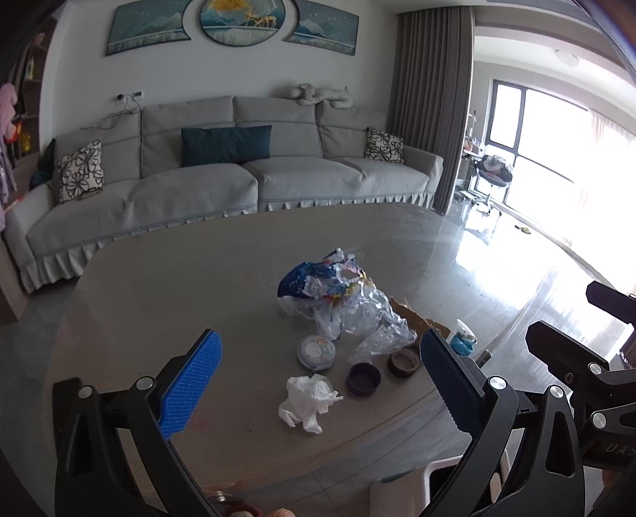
Q: whats closer to the camera the grey table near (159, 278) or the dark purple cap near (363, 379)
A: The dark purple cap.
Q: What's the camera's distance to the crumpled white tissue near (307, 402) in metres? No need to be exact.
A: 0.24 m.
Q: Depth-wise, how much farther is the surface at (313, 325) than the brown tape roll near (404, 362) in metres? No need to be exact.
A: 0.05 m.
Q: So how far away from us is the surface at (200, 213) in this picture in metres? No need to be exact.
A: 1.14 m.
Q: Say the depth of the surface at (341, 257). Give it in metres. No need to be exact.
A: 0.37 m.
Q: Estimate the depth separation of the surface at (284, 143) relative to the round printed lid near (316, 352). Give it in metres. No need to be exact.
A: 1.39 m.
Q: Is the surface at (130, 220) nearer the camera than the surface at (458, 418) is? (Y/N)
A: N.
